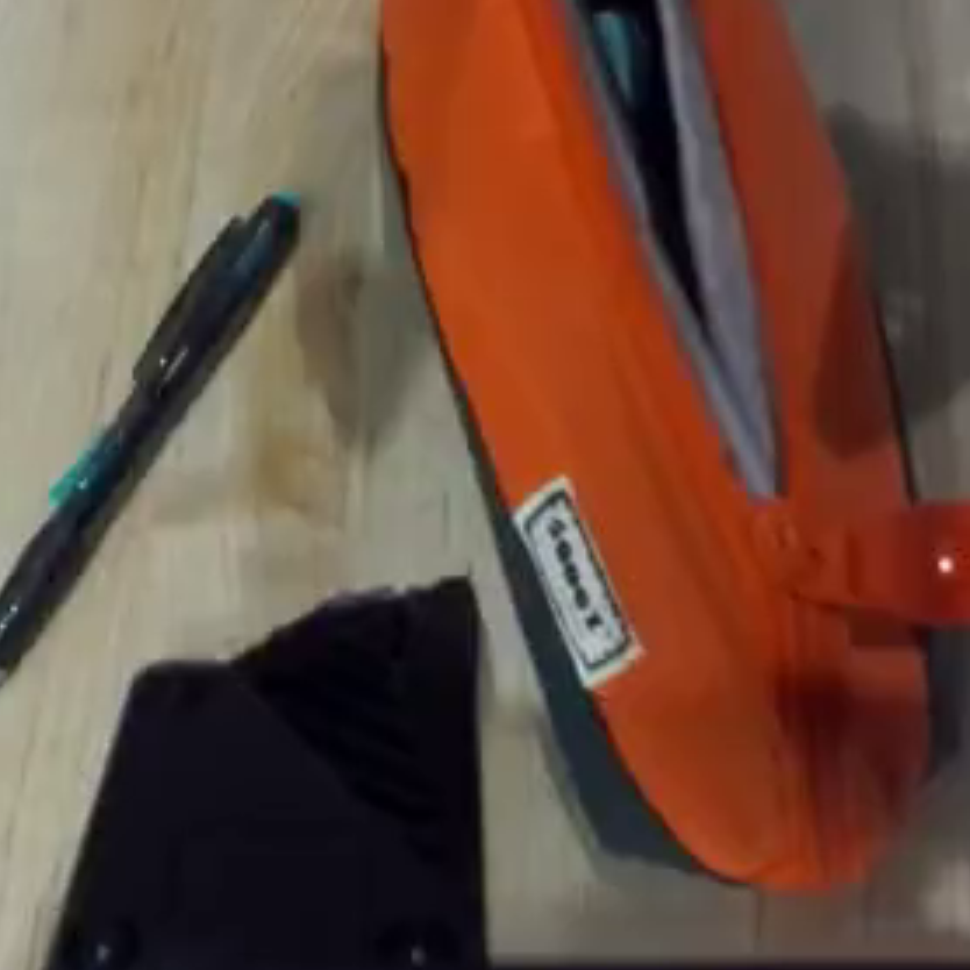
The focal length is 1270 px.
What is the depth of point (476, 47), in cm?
22.2
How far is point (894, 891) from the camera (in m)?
0.26
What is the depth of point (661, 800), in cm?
22.4
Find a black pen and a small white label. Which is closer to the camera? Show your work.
Black pen: at (252, 249), depth ≈ 30.5 cm
Small white label: at (601, 640), depth ≈ 22.2 cm
Depths: 22.2 < 30.5
Closer to the camera: small white label
